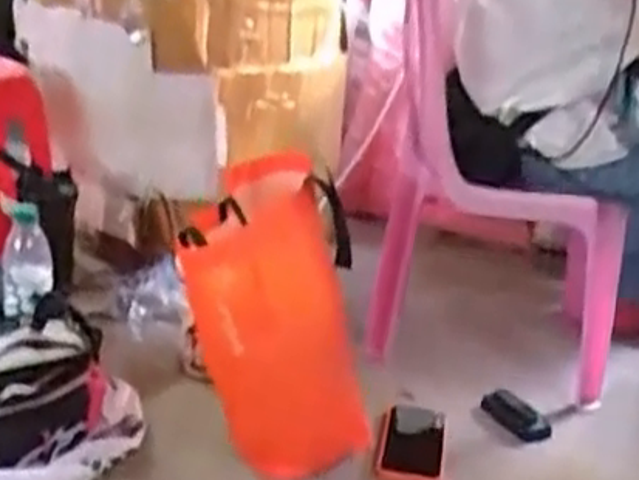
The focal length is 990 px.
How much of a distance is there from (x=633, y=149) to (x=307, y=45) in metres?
0.745

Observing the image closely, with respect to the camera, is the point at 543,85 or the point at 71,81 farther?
the point at 71,81

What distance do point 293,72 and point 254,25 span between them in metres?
0.130

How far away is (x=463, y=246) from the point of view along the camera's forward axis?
6.321 ft

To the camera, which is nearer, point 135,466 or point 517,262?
point 135,466

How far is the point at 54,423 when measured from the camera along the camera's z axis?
116.1 centimetres

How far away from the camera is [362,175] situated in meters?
2.002

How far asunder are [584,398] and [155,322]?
64.8 centimetres

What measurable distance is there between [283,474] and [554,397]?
19.48 inches

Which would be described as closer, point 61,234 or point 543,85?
point 543,85

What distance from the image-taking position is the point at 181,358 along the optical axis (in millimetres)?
1438

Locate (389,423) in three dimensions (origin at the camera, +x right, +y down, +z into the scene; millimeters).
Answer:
(98, 257, 1400)

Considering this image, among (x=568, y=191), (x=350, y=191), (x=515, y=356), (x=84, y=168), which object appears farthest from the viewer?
(x=350, y=191)

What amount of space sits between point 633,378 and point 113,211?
0.881 m

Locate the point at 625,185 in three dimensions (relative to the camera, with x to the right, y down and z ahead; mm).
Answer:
(403, -72, 1291)

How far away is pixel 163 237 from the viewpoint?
1.605 m

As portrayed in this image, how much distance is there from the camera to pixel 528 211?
52.83 inches

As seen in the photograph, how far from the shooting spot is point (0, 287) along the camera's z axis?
1355 mm

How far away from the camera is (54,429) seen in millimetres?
1154

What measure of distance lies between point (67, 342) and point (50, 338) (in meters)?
0.021

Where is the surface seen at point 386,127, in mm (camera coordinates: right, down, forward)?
(127, -215, 1885)

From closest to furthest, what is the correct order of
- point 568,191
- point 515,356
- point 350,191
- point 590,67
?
point 590,67
point 568,191
point 515,356
point 350,191

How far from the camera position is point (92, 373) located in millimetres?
1267
